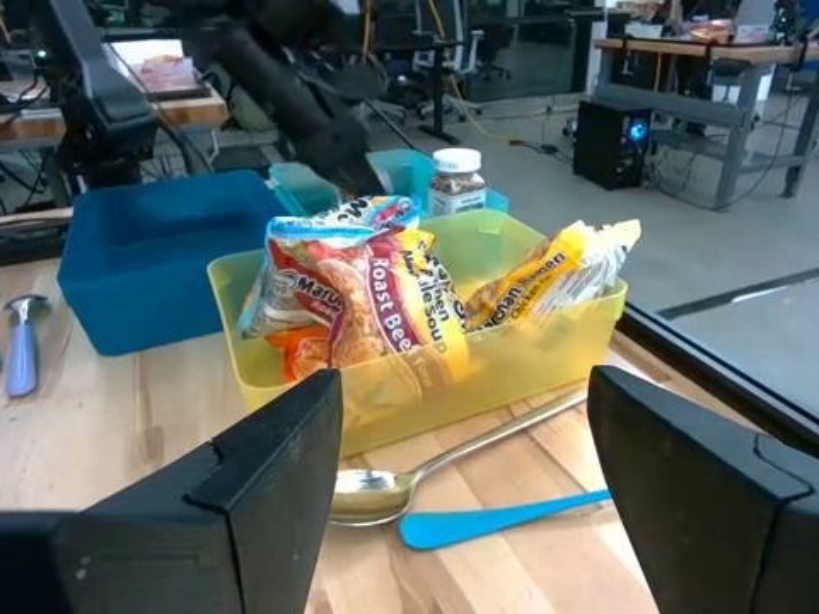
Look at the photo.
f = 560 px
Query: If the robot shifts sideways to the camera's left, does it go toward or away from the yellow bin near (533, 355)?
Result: away from
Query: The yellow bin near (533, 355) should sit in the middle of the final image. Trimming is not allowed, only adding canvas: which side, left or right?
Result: right
